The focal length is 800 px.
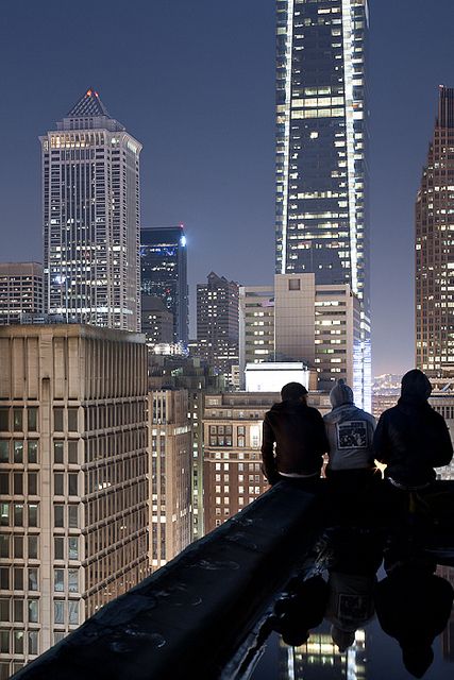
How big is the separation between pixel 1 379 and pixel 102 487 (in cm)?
996

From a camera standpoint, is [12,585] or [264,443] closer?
[264,443]

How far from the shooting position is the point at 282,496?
28.9 ft

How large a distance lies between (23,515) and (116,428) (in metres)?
10.2

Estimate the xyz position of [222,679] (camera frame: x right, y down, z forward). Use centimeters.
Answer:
(-2, 181, 425)

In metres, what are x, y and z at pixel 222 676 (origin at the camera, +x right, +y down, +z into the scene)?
(-0.02, 1.81, 4.29)

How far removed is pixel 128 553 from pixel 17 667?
13996mm

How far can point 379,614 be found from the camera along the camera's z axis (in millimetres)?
5703

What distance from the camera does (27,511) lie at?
47.0 m

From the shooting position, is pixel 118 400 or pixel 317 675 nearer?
pixel 317 675

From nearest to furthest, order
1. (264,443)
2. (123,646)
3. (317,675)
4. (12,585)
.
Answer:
(123,646)
(317,675)
(264,443)
(12,585)

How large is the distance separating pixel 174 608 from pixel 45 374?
146 feet

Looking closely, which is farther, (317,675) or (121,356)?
(121,356)

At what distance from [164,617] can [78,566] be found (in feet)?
149

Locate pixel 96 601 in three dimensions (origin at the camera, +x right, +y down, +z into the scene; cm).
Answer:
(-799, 1600, 4869)

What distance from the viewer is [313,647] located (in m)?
5.01

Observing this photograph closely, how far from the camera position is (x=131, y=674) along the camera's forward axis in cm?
354

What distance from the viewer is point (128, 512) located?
189 ft

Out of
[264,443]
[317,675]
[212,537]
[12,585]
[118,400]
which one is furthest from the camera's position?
[118,400]

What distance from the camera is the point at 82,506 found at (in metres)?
47.9

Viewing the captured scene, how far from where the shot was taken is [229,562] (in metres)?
5.76

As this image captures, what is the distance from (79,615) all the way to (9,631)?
399 centimetres

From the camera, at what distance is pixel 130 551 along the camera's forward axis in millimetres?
57750
